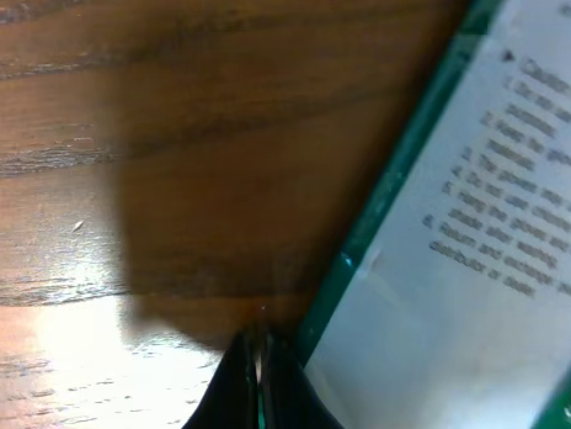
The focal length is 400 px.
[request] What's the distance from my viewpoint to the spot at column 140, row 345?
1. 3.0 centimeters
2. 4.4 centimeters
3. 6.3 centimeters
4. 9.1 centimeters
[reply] 4
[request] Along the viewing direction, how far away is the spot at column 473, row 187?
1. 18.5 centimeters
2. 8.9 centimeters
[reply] 2
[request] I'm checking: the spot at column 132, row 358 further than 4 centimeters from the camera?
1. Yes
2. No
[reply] 1
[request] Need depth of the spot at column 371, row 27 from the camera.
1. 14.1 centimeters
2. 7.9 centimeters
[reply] 2
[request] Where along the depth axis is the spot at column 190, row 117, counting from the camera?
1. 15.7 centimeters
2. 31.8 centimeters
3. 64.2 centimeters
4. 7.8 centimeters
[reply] 4
